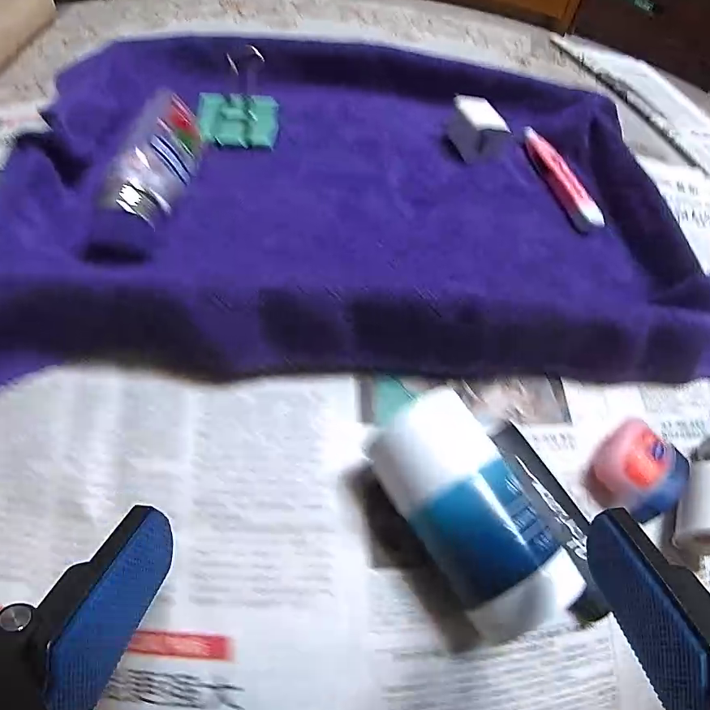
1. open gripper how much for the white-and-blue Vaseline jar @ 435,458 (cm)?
about 3.2 cm
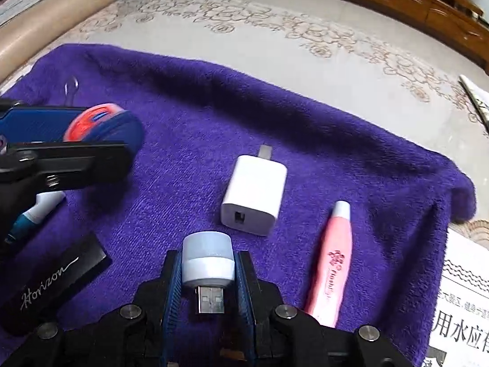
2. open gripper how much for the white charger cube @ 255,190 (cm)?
about 2.5 cm
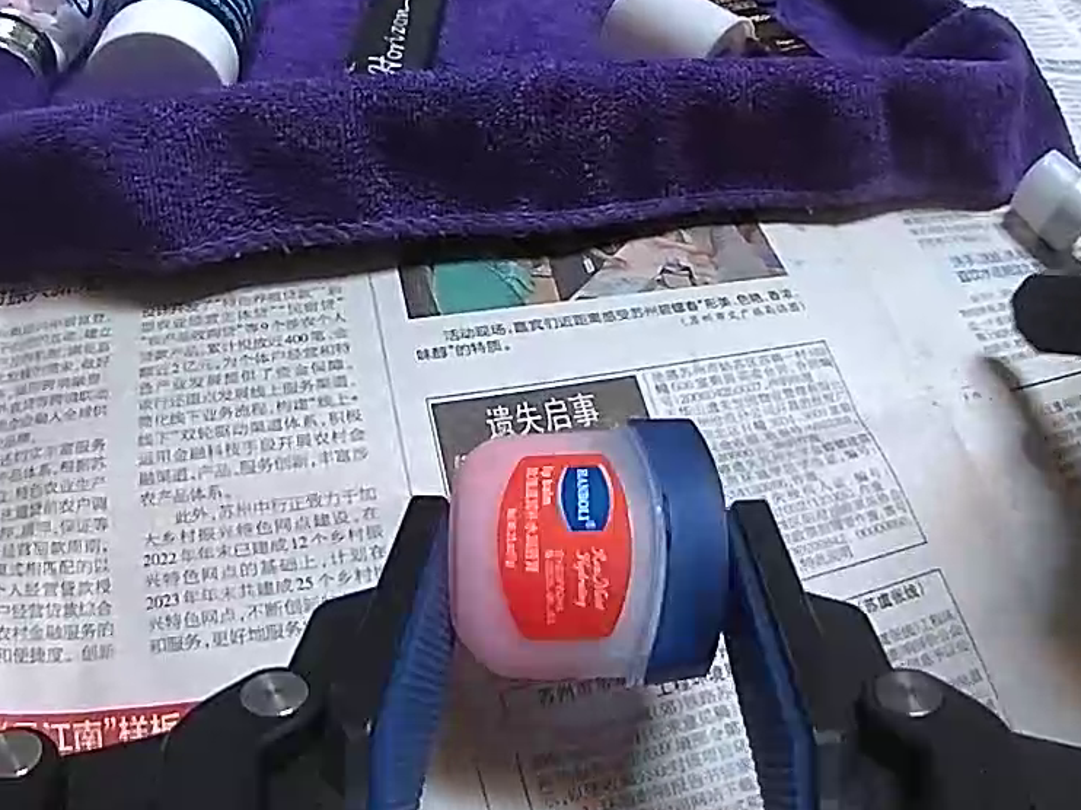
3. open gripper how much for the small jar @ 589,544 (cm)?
about 3.4 cm
